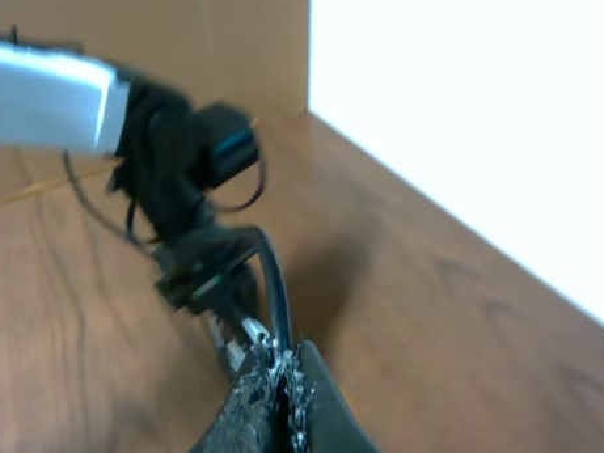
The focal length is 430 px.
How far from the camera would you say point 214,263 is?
1.223 ft

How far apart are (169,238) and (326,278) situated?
0.305m

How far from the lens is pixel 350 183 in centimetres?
78.8

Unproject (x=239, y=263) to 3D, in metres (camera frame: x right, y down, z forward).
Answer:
(-0.058, 0.034, 0.384)

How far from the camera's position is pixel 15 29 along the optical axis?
61.6 centimetres

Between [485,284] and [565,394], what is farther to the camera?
[485,284]

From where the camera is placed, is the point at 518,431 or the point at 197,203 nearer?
the point at 197,203

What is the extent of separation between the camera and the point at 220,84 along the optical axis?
2.778 ft

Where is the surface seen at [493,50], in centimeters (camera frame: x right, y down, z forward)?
(24.8, -23.0, 56.8)

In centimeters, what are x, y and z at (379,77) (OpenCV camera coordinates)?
(13.5, -26.3, 76.2)

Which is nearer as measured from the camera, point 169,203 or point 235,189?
point 169,203

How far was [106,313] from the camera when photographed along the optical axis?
0.573 metres

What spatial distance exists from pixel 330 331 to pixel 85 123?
39.9 cm

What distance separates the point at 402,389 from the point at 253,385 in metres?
0.464

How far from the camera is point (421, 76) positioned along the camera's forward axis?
682 mm

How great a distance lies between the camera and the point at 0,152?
71.0cm

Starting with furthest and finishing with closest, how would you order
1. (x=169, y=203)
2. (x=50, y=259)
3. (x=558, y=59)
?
(x=50, y=259) > (x=558, y=59) > (x=169, y=203)

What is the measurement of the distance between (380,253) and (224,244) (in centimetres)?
33.7

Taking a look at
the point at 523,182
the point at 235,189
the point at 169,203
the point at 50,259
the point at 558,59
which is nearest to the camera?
the point at 169,203

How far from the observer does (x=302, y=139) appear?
90.4 cm

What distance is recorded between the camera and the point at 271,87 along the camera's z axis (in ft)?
2.999

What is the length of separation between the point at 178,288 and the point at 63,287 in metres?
0.340

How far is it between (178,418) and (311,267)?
0.897 ft
